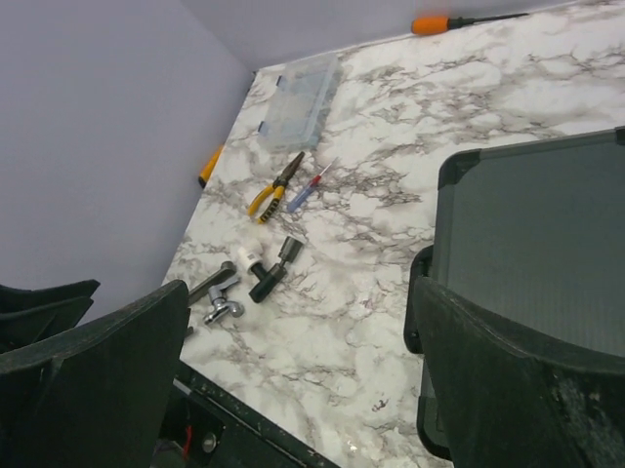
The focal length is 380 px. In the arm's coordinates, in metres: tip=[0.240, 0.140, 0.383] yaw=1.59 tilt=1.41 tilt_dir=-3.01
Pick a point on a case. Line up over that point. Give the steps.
Case: pixel (532, 224)
Where the gripper would land: (499, 390)
Gap right in the picture ≈ 0.082 m
Gap up in the picture ≈ 0.130 m
Picture right, in the arm's axes = (cos(yaw), sin(yaw)) = (cos(1.59), sin(1.59)) = (-0.019, 1.000)
Picture up, in the arm's axes = (-sin(yaw), cos(yaw)) = (-1.000, -0.019)
Move = gap right × picture right + gap up × picture up = 0.082 × (-0.019, 1.000) + 0.130 × (-1.000, -0.019) = (-0.132, 0.080) m
Goal = tip + move = (0.240, 0.140) + (-0.132, 0.080) = (0.108, 0.220) m
Distance to move = √((-0.132)² + 0.080²) = 0.154 m
Lined up to begin with (within 0.02 m)? 0.154 ≥ 0.02, so no
